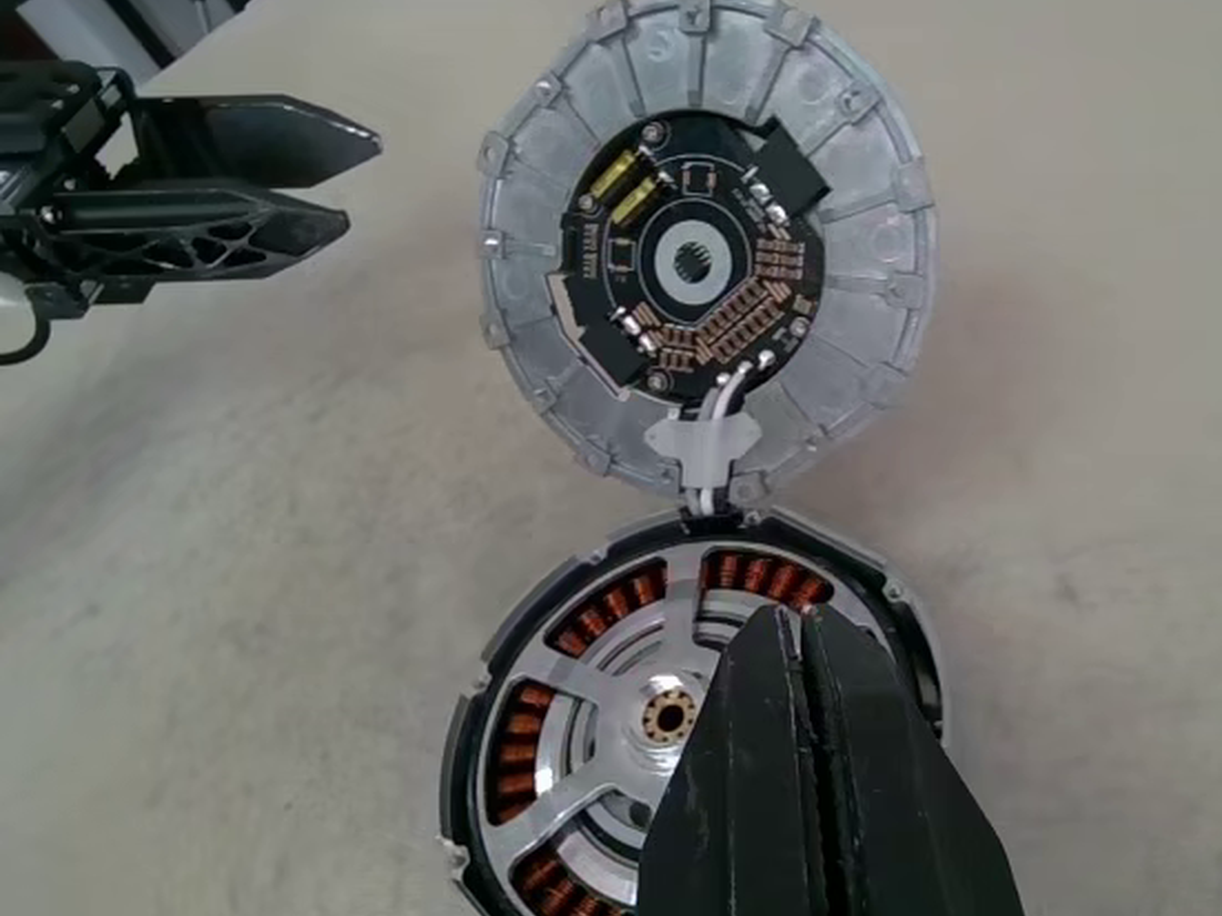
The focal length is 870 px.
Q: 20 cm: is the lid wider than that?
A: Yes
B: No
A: B: No
